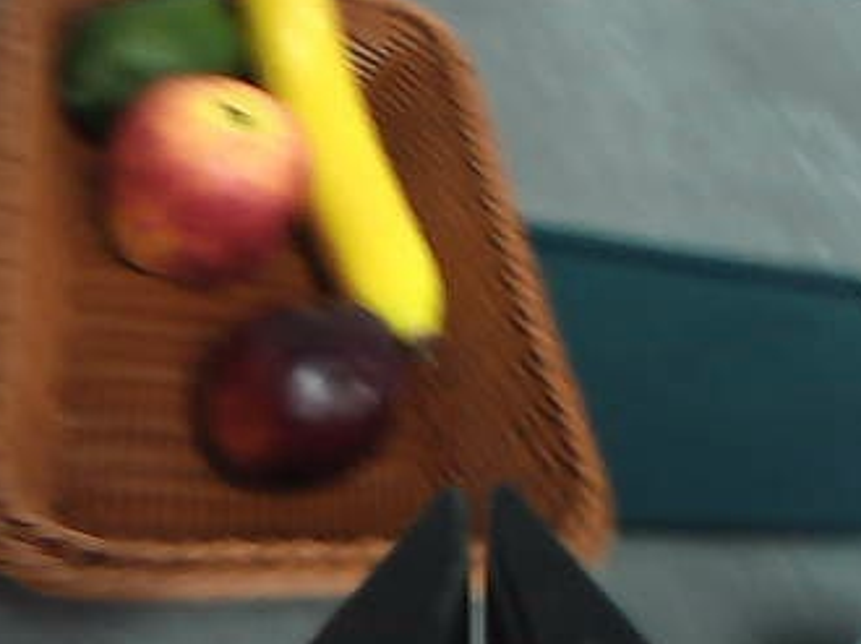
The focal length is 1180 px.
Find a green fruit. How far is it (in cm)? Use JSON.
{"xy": [150, 43], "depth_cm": 43.7}
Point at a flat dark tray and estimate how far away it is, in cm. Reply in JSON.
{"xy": [760, 379], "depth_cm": 56.1}
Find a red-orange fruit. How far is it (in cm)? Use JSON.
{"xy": [202, 170], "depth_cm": 39.0}
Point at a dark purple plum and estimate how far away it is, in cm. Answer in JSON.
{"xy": [296, 397], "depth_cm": 35.2}
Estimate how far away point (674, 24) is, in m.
0.788
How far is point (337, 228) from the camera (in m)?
0.441
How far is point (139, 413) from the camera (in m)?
0.389
